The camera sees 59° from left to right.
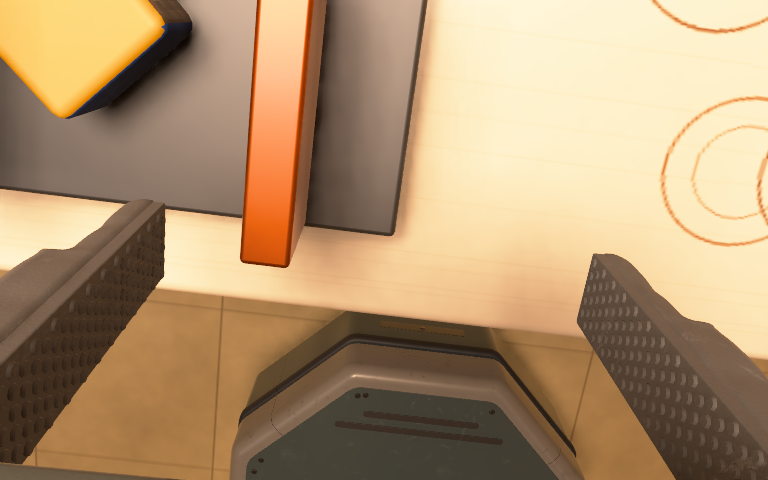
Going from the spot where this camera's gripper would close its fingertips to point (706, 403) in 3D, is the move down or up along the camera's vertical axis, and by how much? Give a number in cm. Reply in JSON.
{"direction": "down", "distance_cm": 2.5}

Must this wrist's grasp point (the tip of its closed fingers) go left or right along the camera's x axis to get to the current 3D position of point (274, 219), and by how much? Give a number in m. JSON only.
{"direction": "left", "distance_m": 0.036}

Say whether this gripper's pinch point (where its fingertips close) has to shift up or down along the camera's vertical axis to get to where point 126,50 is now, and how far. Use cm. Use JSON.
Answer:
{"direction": "up", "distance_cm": 7.8}

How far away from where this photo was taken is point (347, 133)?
0.309 metres

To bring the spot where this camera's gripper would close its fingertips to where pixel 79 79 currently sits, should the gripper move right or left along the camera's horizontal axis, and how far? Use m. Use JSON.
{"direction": "left", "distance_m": 0.114}

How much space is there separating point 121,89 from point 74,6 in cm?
4.5

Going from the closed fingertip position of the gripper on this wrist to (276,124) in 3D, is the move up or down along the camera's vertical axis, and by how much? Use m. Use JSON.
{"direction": "up", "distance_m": 0.046}

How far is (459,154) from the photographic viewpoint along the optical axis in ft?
1.112

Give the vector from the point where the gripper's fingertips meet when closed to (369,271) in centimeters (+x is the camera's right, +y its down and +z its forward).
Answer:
(-0.6, 0.9, 15.0)

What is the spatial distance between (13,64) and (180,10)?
0.067m

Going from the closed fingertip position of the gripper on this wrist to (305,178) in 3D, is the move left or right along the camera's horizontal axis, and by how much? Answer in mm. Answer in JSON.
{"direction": "left", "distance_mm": 29}

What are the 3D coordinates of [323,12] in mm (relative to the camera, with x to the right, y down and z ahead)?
(-23, -86, 256)

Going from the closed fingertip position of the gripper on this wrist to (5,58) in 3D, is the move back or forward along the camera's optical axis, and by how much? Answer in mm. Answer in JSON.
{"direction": "forward", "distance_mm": 48}

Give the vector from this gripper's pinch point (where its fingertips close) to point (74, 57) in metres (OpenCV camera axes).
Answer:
(-0.115, -0.076, 0.047)

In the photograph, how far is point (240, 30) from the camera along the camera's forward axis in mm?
295

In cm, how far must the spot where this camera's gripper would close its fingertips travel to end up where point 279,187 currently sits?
4.9

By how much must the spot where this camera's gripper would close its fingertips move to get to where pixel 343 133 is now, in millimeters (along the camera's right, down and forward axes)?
(-17, -56, 101)

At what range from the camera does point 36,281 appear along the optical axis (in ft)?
0.456

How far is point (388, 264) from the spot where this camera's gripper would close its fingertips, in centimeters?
14.9

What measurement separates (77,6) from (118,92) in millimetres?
47
